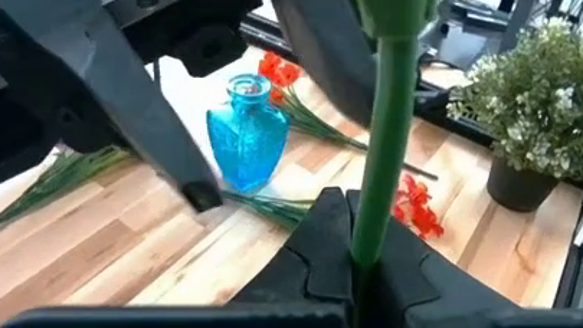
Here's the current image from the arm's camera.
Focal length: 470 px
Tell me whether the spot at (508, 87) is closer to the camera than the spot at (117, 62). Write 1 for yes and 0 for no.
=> 0
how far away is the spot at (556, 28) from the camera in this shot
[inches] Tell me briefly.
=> Somewhere near 17.2 inches.
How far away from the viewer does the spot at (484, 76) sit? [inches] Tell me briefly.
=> I'd estimate 18.5 inches.
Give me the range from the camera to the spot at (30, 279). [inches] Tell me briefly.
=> 17.1 inches, roughly.
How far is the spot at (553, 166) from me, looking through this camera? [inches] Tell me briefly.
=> The depth is 16.7 inches.
